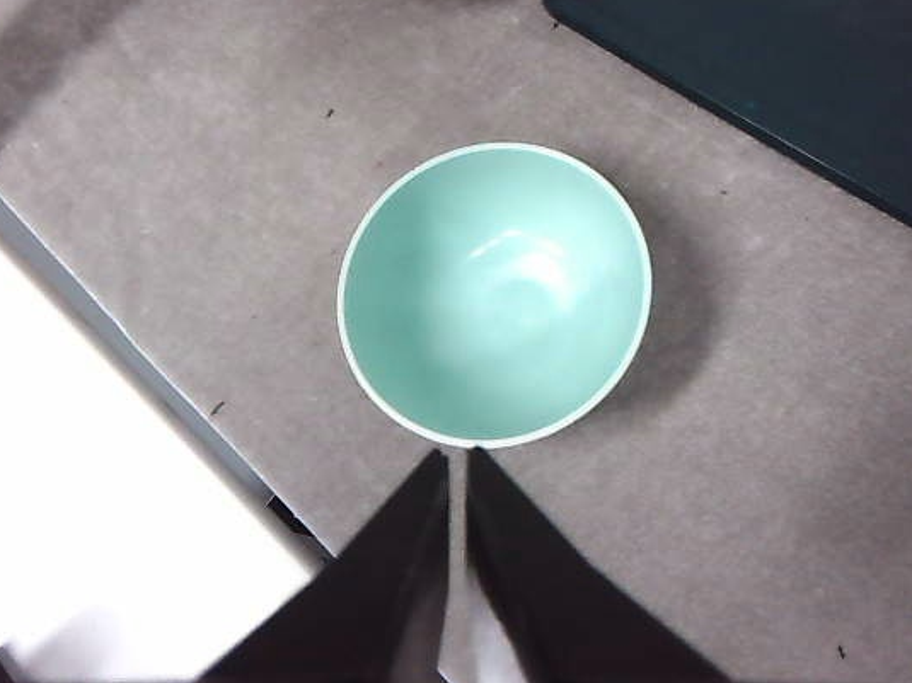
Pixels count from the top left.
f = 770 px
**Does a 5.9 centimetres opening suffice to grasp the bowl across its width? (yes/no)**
No.

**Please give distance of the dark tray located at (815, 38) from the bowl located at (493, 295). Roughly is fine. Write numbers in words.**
Eighteen centimetres.

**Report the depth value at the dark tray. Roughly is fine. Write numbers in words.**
Thirty-four centimetres.

